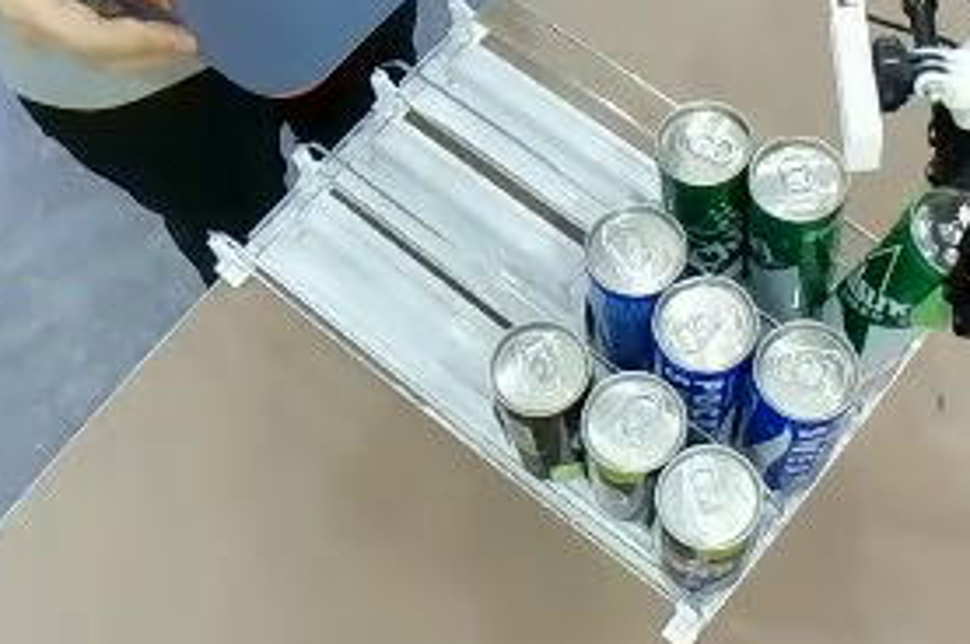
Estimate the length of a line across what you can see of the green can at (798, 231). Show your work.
Actual size: about 4.7 cm
Edge pixels: (747, 231), (838, 231)
Size in the image = 838 - 747 = 91 px
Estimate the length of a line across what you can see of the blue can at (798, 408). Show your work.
Actual size: about 4.5 cm
Edge pixels: (753, 404), (847, 414)
Size in the image = sqrt((847 - 753)^2 + (414 - 404)^2) = 95 px
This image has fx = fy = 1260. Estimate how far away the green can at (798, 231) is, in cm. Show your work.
Distance from the camera = focal length * actual size / size in the image = 1260 * 4.7 / 91 = 65.1 cm
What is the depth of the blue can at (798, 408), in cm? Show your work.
Distance from the camera = focal length * actual size / size in the image = 1260 * 4.5 / 95 = 59.7 cm
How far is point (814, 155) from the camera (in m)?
0.636
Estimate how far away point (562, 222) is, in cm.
78.7
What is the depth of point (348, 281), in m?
0.775
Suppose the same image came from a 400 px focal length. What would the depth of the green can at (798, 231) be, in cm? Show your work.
Distance from the camera = focal length * actual size / size in the image = 400 * 4.7 / 91 = 20.7 cm
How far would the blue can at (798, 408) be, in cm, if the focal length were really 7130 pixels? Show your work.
Distance from the camera = focal length * actual size / size in the image = 7130 * 4.5 / 95 = 337.7 cm
